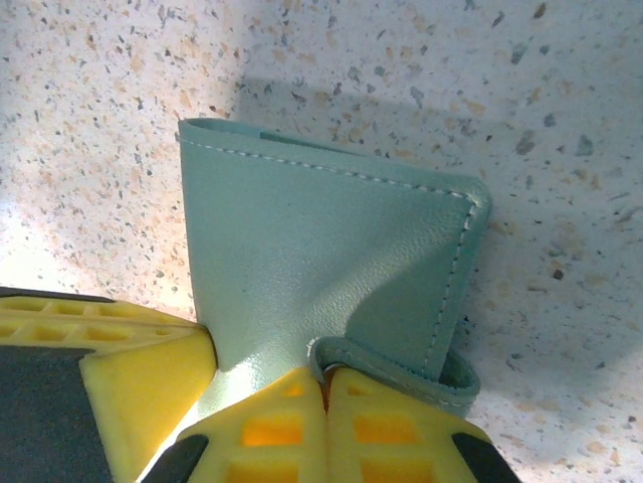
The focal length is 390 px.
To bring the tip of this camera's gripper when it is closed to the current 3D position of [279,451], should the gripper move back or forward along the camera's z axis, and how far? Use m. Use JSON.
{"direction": "back", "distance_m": 0.034}

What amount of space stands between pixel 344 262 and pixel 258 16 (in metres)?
0.06

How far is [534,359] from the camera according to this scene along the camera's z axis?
0.291ft

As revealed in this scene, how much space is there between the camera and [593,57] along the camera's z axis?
67 mm

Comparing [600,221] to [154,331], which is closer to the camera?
[600,221]

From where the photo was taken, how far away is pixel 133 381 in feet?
0.30

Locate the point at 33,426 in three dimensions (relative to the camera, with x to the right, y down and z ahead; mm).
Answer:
(-60, 37, 81)

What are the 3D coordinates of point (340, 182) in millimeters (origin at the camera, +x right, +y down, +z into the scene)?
(3, -12, 77)

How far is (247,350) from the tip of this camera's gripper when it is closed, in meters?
0.03

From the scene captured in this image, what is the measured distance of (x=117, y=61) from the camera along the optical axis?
0.390 feet

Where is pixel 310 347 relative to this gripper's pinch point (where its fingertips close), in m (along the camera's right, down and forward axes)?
(-0.004, -0.010, 0.001)

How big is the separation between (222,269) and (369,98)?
0.05m

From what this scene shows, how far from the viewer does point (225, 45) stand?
99mm

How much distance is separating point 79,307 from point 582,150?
0.13m

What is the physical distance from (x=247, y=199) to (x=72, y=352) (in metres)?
0.05

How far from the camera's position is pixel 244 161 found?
8.5 cm

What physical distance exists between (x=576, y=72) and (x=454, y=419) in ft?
0.21

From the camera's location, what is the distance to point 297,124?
0.10m

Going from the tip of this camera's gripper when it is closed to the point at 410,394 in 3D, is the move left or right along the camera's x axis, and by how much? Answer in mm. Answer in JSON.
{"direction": "right", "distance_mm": 18}

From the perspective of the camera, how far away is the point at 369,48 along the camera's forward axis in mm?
83

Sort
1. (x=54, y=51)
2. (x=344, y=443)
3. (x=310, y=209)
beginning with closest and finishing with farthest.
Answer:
(x=344, y=443) < (x=310, y=209) < (x=54, y=51)

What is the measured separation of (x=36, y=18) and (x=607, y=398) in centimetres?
19.6

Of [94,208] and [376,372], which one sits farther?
[94,208]

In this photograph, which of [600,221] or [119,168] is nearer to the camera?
[600,221]

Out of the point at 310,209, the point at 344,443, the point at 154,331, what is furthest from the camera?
the point at 154,331

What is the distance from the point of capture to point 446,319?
8.0 centimetres

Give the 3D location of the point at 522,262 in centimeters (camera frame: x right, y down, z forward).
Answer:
(4.2, 0.4, 8.3)
